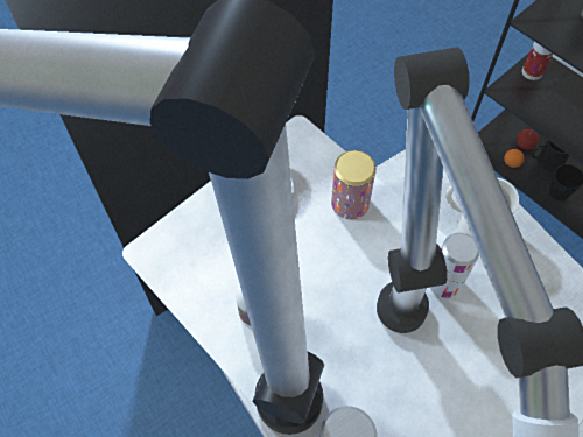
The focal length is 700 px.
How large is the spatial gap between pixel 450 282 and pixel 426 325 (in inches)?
3.37

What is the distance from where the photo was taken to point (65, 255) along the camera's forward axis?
220.2 cm

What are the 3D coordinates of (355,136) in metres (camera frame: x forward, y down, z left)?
(2.413, -0.278, -0.216)

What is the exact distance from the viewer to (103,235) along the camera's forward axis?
2.235 meters

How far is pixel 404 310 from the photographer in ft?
3.538

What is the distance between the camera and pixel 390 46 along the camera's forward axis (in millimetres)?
2602

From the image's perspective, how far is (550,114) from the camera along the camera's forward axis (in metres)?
2.089

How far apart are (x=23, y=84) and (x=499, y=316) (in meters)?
0.870

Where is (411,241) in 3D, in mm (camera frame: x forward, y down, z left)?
(934, 30, -155)

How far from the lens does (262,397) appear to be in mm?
947

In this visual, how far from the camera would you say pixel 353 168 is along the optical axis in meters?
1.122

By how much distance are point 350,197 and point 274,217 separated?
2.071 ft

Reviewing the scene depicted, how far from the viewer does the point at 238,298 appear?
3.471 ft

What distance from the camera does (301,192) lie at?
48.88 inches

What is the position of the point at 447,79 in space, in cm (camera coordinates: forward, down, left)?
(75.8, -14.8, -16.5)
